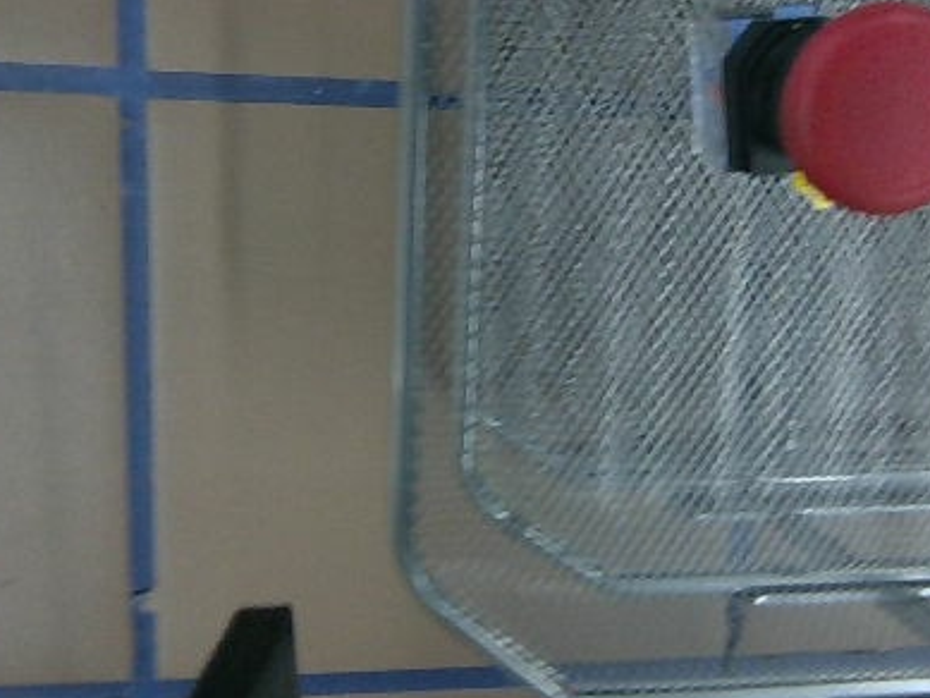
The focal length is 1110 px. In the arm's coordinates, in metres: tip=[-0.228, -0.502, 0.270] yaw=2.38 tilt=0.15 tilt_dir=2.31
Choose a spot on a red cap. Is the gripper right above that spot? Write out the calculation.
Red cap: at (888, 99)
Spot straight below the gripper: (473, 295)
Gap right in the image ≈ 0.058 m
Gap up in the image ≈ 0.074 m
Image right, in the arm's axes = (cos(yaw), sin(yaw)) = (cos(2.38), sin(2.38)) = (-0.724, 0.690)
Image up, in the arm's axes = (-sin(yaw), cos(yaw)) = (-0.690, -0.724)
Move = gap right × image right + gap up × image up = 0.058 × (-0.724, 0.690) + 0.074 × (-0.690, -0.724) = (-0.093, -0.014) m
Goal = tip + move = (-0.228, -0.502) + (-0.093, -0.014) = (-0.321, -0.516) m
Length of the move = √((-0.093)² + (-0.014)²) = 0.094 m
Lined up (within 0.02 m)? 0.094 ≥ 0.02, so no
